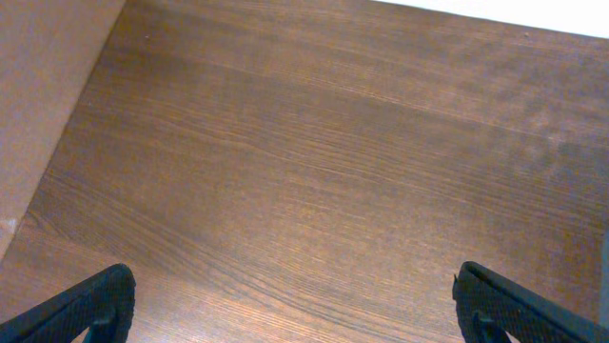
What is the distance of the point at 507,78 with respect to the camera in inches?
15.18

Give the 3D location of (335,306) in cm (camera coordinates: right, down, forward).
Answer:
(3.3, 14.8, 34.1)

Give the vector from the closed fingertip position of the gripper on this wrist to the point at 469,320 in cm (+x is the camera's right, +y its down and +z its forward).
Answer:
(4.3, 0.5, -1.6)

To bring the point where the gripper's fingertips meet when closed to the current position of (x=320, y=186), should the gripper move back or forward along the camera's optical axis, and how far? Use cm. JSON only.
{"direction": "forward", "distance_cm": 28.1}

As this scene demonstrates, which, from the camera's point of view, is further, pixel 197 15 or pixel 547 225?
pixel 197 15

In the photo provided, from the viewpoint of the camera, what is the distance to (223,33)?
0.446 meters

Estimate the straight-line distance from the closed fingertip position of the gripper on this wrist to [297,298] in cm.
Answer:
27.5

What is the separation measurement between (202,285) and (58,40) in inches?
14.65

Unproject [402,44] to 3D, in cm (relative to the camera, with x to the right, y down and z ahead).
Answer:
(13.0, -17.1, 41.3)

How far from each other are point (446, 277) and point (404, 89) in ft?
1.136

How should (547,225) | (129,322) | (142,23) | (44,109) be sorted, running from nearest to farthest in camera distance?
1. (129,322)
2. (547,225)
3. (44,109)
4. (142,23)

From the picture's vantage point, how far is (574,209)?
1.116 feet

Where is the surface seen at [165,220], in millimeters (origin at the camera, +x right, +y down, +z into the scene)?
(-176, 61, 386)

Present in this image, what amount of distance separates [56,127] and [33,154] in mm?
47

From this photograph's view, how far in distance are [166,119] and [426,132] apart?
1.126 ft

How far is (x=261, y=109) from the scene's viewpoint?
41.0 centimetres

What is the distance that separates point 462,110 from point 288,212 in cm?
25.0

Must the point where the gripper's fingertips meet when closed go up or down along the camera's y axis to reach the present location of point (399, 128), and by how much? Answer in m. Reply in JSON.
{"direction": "up", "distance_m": 0.088}

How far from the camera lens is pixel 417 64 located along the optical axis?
40.3 cm

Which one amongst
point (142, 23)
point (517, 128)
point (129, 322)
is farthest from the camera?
point (142, 23)

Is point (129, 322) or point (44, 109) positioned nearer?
point (129, 322)

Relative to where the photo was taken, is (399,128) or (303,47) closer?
(399,128)

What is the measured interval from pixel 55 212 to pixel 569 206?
0.629m

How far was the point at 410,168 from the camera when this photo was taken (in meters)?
0.370

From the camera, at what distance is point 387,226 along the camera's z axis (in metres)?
0.357

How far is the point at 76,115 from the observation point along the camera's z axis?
0.439 meters

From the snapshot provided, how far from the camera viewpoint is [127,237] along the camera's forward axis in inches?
15.20
